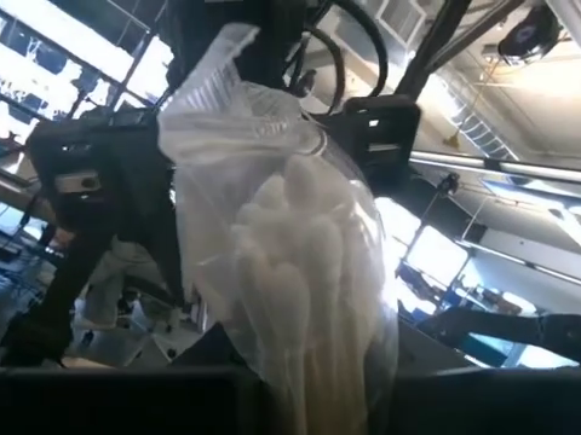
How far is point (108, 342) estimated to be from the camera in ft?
7.800

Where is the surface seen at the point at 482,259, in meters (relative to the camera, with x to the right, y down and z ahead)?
(2.423, 0.531, 5.112)

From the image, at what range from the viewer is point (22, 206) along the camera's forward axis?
1540 mm

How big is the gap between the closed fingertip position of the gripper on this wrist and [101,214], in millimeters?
122

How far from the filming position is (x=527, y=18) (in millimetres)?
2496

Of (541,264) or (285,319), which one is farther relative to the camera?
(541,264)

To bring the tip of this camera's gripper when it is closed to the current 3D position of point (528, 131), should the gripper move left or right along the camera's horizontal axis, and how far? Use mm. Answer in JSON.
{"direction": "right", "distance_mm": 2096}

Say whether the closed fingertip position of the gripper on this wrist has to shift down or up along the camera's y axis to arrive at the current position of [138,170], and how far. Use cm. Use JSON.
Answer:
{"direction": "up", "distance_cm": 4.0}

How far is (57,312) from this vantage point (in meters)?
0.533

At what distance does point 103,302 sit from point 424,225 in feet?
13.065

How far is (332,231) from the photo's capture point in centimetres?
7.4

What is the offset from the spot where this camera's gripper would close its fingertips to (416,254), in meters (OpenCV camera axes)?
(1.531, 0.432, 4.775)

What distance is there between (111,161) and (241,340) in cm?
13.0

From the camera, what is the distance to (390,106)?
187 mm

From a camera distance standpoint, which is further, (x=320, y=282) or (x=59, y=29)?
(x=59, y=29)

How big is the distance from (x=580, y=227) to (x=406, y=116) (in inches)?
178.80

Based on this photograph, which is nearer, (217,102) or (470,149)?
(217,102)

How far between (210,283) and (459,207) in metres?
5.550

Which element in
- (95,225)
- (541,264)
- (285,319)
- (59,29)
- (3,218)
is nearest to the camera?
(285,319)

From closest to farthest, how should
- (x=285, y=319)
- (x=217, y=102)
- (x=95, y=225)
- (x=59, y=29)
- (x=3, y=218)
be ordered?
(x=285, y=319), (x=217, y=102), (x=95, y=225), (x=3, y=218), (x=59, y=29)

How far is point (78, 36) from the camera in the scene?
353.9cm

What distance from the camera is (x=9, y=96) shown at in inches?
131.04

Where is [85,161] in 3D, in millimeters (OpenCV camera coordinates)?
(-91, -25, 167)

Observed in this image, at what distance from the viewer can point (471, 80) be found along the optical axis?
3251mm

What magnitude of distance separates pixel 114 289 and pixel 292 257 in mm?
2455

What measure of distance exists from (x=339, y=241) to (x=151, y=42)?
14.316ft

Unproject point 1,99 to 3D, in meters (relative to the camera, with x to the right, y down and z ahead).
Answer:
(-2.568, -1.052, 3.305)
